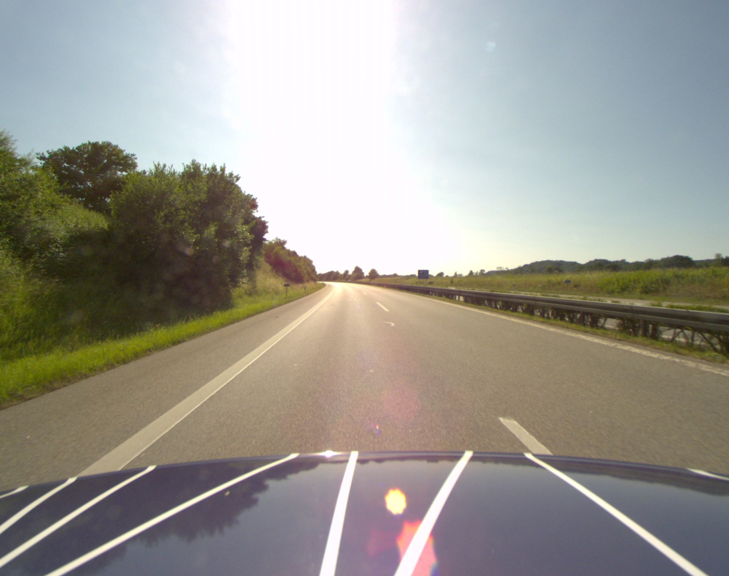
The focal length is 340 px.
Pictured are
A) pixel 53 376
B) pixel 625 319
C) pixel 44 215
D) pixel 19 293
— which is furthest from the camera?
pixel 44 215

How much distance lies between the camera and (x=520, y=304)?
41.5 ft

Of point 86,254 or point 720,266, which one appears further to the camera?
point 720,266

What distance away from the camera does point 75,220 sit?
1661cm

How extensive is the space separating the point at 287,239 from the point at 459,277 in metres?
39.9

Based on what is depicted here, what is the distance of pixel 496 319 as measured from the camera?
40.7 ft

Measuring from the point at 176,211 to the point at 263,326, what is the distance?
32.2 feet

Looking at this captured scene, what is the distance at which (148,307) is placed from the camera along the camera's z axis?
14.2 metres

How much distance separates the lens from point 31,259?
1175 centimetres

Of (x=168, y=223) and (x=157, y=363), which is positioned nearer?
(x=157, y=363)

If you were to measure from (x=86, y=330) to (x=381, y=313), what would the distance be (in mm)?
10930

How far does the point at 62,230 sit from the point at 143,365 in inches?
461

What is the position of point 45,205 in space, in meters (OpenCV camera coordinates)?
(-12.32, -3.18, 12.60)

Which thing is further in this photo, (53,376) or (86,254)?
(86,254)

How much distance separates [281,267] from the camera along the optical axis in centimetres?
5556

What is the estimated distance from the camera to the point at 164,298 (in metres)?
15.7

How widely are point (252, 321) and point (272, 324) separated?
5.71 ft

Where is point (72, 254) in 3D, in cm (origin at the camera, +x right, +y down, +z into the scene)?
(-1173, -137, 1318)

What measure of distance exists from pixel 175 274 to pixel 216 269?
11.1 feet

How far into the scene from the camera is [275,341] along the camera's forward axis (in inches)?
378

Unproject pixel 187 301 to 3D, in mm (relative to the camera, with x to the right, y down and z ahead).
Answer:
(-9718, 722, 18146)

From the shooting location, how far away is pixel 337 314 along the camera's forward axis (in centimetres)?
1567

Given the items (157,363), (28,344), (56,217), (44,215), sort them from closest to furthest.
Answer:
(157,363)
(28,344)
(44,215)
(56,217)
